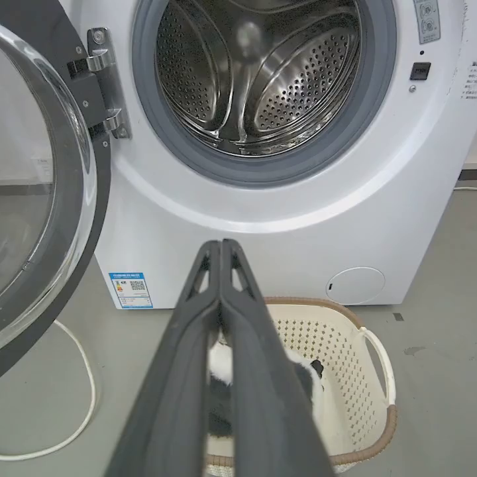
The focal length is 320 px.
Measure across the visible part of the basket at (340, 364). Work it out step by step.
Real span ≈ 23.1 cm
Opposite edges: (314, 299), (377, 453)
Span in pixels = √((377 - 314)² + (453 - 299)²) = 166 px
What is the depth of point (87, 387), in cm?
59.8
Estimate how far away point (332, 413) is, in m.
0.527
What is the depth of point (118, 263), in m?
0.610
